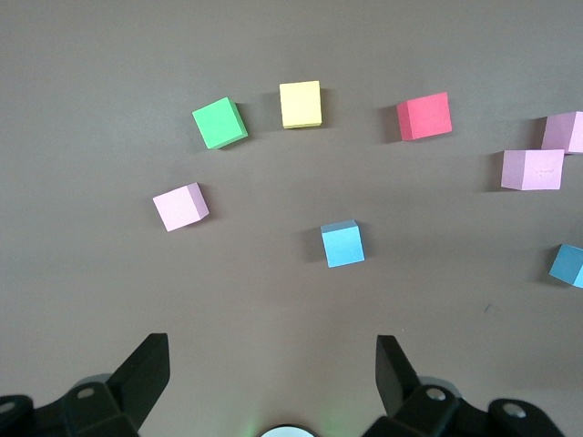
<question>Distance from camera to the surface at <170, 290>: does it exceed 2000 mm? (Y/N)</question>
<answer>N</answer>
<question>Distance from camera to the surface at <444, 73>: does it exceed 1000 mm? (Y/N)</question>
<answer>N</answer>
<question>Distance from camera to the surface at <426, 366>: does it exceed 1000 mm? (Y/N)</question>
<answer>N</answer>
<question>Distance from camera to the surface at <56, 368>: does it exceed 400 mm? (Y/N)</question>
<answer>Y</answer>
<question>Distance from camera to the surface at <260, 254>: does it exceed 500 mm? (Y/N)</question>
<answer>Y</answer>
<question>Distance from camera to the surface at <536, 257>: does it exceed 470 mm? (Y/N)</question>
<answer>Y</answer>
